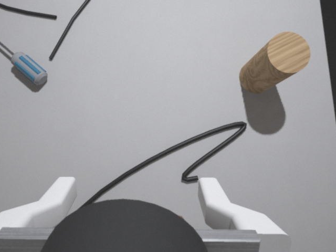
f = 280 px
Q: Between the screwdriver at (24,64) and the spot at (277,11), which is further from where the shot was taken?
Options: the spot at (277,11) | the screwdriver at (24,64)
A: the spot at (277,11)
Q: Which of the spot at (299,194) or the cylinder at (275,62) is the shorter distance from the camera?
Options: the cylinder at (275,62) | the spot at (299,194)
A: the cylinder at (275,62)
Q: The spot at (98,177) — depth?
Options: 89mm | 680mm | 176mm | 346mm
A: 346mm
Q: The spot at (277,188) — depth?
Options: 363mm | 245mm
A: 363mm
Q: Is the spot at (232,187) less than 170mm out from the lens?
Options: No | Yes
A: No
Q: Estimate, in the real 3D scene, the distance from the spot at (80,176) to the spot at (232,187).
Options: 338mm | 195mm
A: 195mm
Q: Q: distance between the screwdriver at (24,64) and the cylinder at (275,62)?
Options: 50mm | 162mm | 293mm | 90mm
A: 293mm
